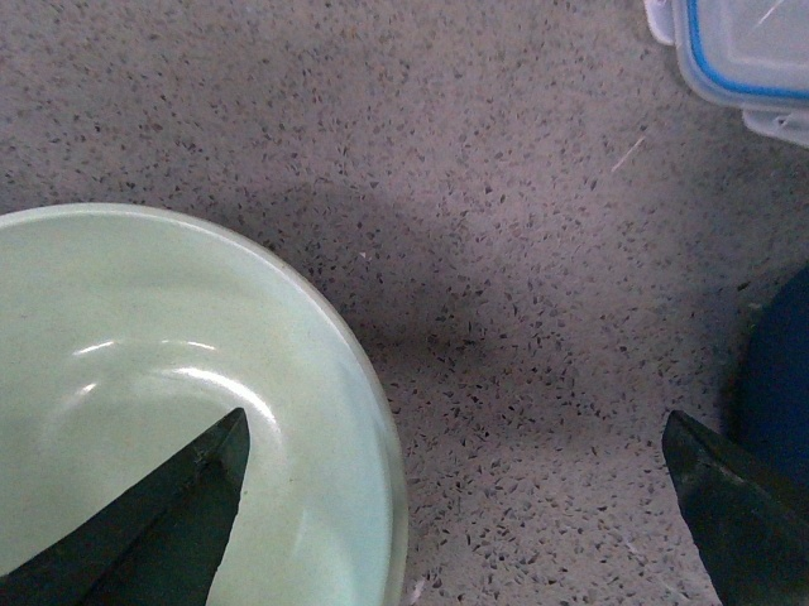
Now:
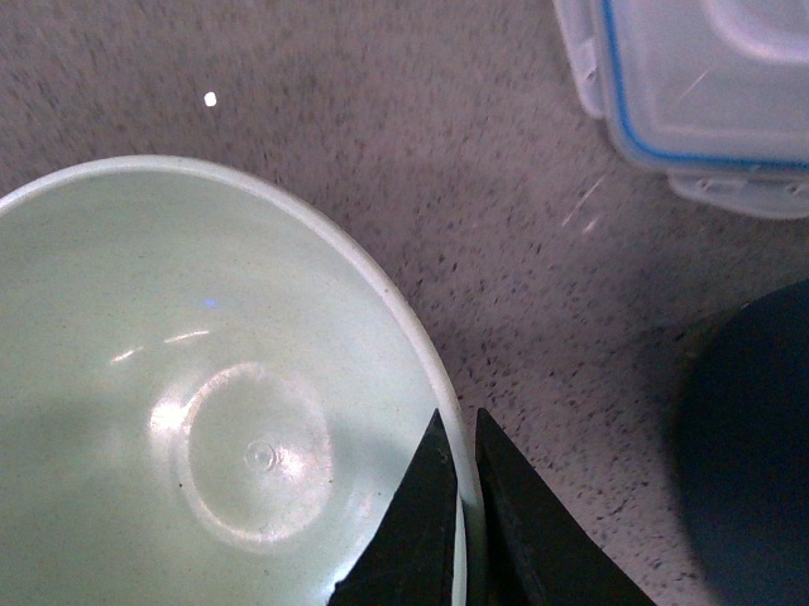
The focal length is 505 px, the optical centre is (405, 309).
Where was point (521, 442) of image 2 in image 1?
[568, 387]
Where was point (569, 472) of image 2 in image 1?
[617, 421]
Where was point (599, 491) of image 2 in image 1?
[649, 442]
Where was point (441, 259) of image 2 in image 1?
[488, 190]
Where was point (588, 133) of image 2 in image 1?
[654, 62]
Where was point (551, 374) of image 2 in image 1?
[602, 317]
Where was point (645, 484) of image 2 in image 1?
hidden
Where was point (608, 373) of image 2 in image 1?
[663, 319]
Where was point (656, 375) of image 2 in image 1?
[716, 325]
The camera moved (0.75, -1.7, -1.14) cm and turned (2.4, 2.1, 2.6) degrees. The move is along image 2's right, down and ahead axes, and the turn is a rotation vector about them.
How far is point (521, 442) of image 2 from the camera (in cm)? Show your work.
In image 1: (568, 387)
Lens distortion: small
Without the rotation = (568, 387) rotated by (-2.4, -2.1, -2.6) degrees = (553, 401)
Parallax in y = 401 − 442 = -41 px
Pixels from centre = 401 − 309 = 92 px
Depth = (focal length × move down − pixels from centre × move ahead) / parallax = (505 × (-1.7) − 92 × (-1.14)) / (-41) = (-858.5 − (-104.88)) / (-41) = -753.62 / (-41) = 18.4 cm
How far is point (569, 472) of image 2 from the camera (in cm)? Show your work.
In image 1: (617, 421)
Lens distortion: small
Without the rotation = (617, 421) rotated by (-2.4, -2.1, -2.6) degrees = (603, 432)
Parallax in y = 432 − 472 = -40 px
Pixels from centre = 432 − 309 = 123 px
Depth = (focal length × move down − pixels from centre × move ahead) / parallax = (505 × (-1.7) − 123 × (-1.14)) / (-40) = (-858.5 − (-140.22)) / (-40) = -718.28 / (-40) = 18.0 cm
